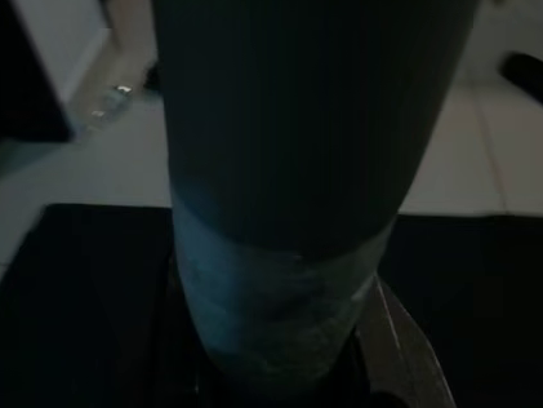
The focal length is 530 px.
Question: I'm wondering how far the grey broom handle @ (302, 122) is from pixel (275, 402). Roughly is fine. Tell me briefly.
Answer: roughly 4 cm

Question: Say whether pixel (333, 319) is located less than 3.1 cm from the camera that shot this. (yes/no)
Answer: no

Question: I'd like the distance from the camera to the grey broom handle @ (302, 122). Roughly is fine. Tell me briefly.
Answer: Somewhere near 6 cm.

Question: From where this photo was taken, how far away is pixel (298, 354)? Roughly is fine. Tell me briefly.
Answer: About 7 cm from the camera.

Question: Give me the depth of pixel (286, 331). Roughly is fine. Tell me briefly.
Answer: That's 6 cm.

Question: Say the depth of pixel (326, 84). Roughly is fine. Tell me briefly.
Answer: It's roughly 6 cm from the lens.

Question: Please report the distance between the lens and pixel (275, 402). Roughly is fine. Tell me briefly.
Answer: Roughly 7 cm.

